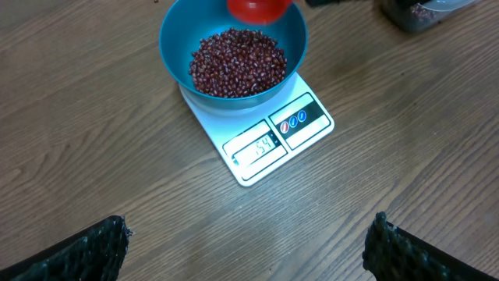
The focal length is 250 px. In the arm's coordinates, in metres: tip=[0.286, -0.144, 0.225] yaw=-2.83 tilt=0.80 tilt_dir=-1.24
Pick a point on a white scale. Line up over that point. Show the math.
White scale: at (259, 135)
Spot straight below the gripper: (251, 231)
Gap right in the picture ≈ 0.009 m
Gap up in the picture ≈ 0.119 m
Picture right, in the arm's axes = (cos(yaw), sin(yaw)) = (cos(-2.83), sin(-2.83)) = (-0.952, -0.307)
Picture up, in the arm's axes = (-sin(yaw), cos(yaw)) = (0.307, -0.952)
Move = gap right · picture right + gap up · picture up = 0.009 · (-0.952, -0.307) + 0.119 · (0.307, -0.952) = (0.028, -0.116) m
New position = tip + move = (0.286, -0.144) + (0.028, -0.116) = (0.314, -0.260) m
Length of the move = √(0.028² + (-0.116)²) = 0.119 m
Lined up before the move (within 0.02 m)? 0.119 ≥ 0.02, so no
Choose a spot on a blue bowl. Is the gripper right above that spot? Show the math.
Blue bowl: at (198, 19)
Spot straight below the gripper: (251, 231)
Gap right in the picture ≈ -0.071 m
Gap up in the picture ≈ 0.257 m
Picture right, in the arm's axes = (cos(yaw), sin(yaw)) = (cos(-2.83), sin(-2.83)) = (-0.952, -0.307)
Picture up, in the arm's axes = (-sin(yaw), cos(yaw)) = (0.307, -0.952)
Move = gap right · picture right + gap up · picture up = -0.071 · (-0.952, -0.307) + 0.257 · (0.307, -0.952) = (0.146, -0.223) m
New position = tip + move = (0.286, -0.144) + (0.146, -0.223) = (0.432, -0.367) m
Length of the move = √(0.146² + (-0.223)²) = 0.267 m
Lined up (within 0.02 m)? 0.267 ≥ 0.02, so no
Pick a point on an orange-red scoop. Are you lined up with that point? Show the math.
Orange-red scoop: at (257, 12)
Spot straight below the gripper: (251, 231)
Gap right in the picture ≈ 0.006 m
Gap up in the picture ≈ 0.259 m
Picture right, in the arm's axes = (cos(yaw), sin(yaw)) = (cos(-2.83), sin(-2.83)) = (-0.952, -0.307)
Picture up, in the arm's axes = (-sin(yaw), cos(yaw)) = (0.307, -0.952)
Move = gap right · picture right + gap up · picture up = 0.006 · (-0.952, -0.307) + 0.259 · (0.307, -0.952) = (0.074, -0.248) m
New position = tip + move = (0.286, -0.144) + (0.074, -0.248) = (0.360, -0.392) m
Length of the move = √(0.074² + (-0.248)²) = 0.259 m
Lined up (within 0.02 m)? 0.259 ≥ 0.02, so no
